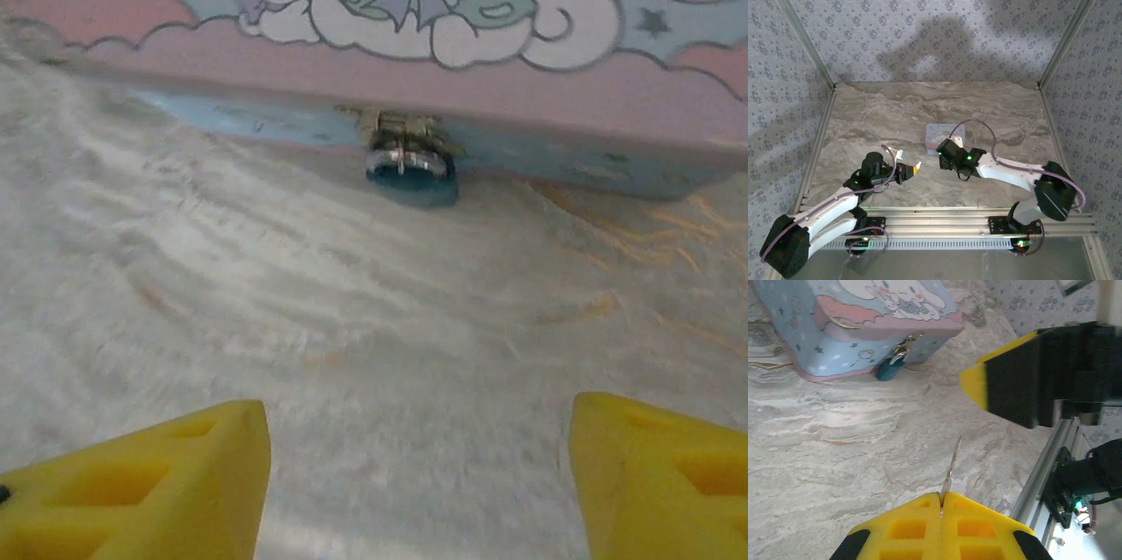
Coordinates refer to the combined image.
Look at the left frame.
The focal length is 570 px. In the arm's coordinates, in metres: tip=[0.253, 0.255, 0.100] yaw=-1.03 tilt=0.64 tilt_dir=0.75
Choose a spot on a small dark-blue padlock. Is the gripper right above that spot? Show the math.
Small dark-blue padlock: pixel (412, 177)
Where the gripper would land: (460, 370)
Offset right in the image ≈ -0.008 m
Offset up in the image ≈ 0.053 m
Image right, in the arm's axes = (cos(yaw), sin(yaw)) = (cos(-1.03), sin(-1.03)) = (0.515, -0.857)
Image up, in the arm's axes = (-sin(yaw), cos(yaw)) = (0.857, 0.515)
Move = offset right × image right + offset up × image up = -0.008 × (0.515, -0.857) + 0.053 × (0.857, 0.515) = (0.041, 0.034) m
Goal = tip + move = (0.253, 0.255) + (0.041, 0.034) = (0.294, 0.289) m
Length of the move = √(0.041² + 0.034²) = 0.053 m
Lined up (within 0.02 m)? 0.053 ≥ 0.02, so no
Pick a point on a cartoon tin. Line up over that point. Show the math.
Cartoon tin: pixel (426, 5)
Where the gripper would land: (460, 370)
Offset right in the image ≈ 0.002 m
Offset up in the image ≈ 0.077 m
Image right, in the arm's axes = (cos(yaw), sin(yaw)) = (cos(-1.03), sin(-1.03)) = (0.515, -0.857)
Image up, in the arm's axes = (-sin(yaw), cos(yaw)) = (0.857, 0.515)
Move = offset right × image right + offset up × image up = 0.002 × (0.515, -0.857) + 0.077 × (0.857, 0.515) = (0.067, 0.038) m
Goal = tip + move = (0.253, 0.255) + (0.067, 0.038) = (0.320, 0.293) m
Length of the move = √(0.067² + 0.038²) = 0.077 m
Lined up before moving (within 0.02 m)? 0.077 ≥ 0.02, so no
